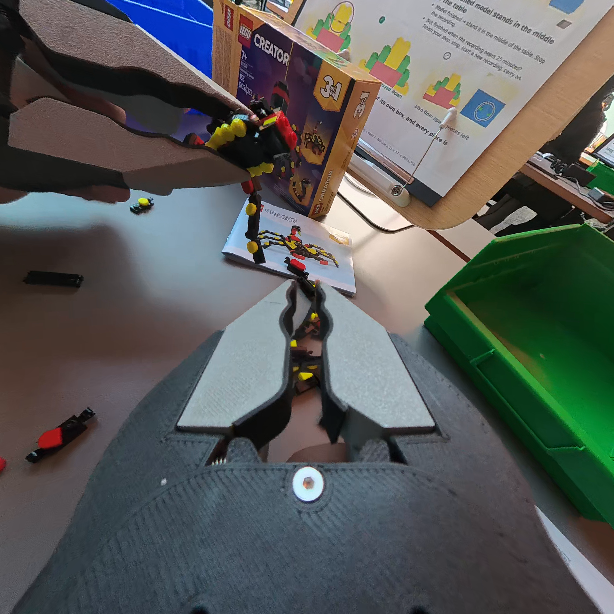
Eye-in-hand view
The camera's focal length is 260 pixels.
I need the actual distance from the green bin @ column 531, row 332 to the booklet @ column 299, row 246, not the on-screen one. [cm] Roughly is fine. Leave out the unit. 31
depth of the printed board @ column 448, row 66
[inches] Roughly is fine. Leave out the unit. 10
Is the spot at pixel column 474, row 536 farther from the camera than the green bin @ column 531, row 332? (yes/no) no
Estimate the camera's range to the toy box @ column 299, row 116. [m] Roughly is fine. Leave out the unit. 0.26
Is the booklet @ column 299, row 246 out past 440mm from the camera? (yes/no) no
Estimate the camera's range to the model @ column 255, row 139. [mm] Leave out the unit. 132
